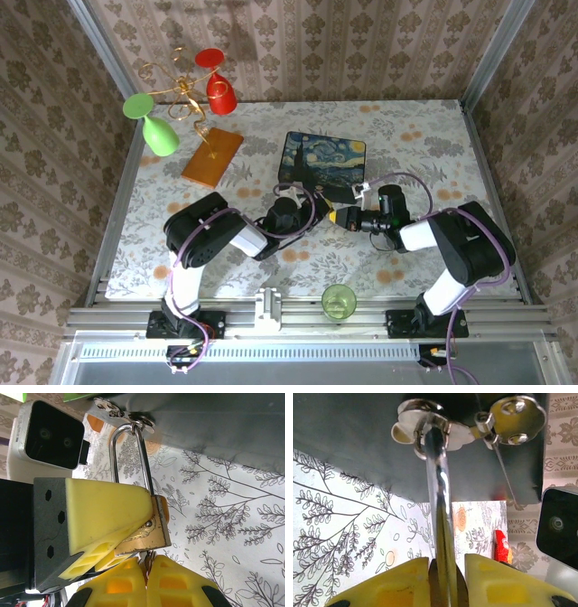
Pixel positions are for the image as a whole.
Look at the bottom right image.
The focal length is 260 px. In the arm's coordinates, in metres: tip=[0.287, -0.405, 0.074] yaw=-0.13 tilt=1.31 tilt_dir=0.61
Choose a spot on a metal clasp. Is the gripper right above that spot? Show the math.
Metal clasp: at (430, 430)
Where the gripper would land: (331, 565)
Error right in the image ≈ -0.032 m, ignoring height (the point only appears right of the landing spot because of the viewpoint)
Error up in the image ≈ 0.040 m
Image right, in the arm's axes = (cos(yaw), sin(yaw)) = (cos(-0.13), sin(-0.13)) = (0.992, -0.130)
Image up, in the arm's axes = (-sin(yaw), cos(yaw)) = (0.130, 0.992)
Move = error right × image right + error up × image up = -0.032 × (0.992, -0.130) + 0.040 × (0.130, 0.992) = (-0.027, 0.044) m
Goal = tip + move = (0.287, -0.405) + (-0.027, 0.044) = (0.260, -0.361) m
Length of the move = √((-0.027)² + 0.044²) = 0.052 m
Lined up (within 0.02 m)? 0.052 ≥ 0.02, so no
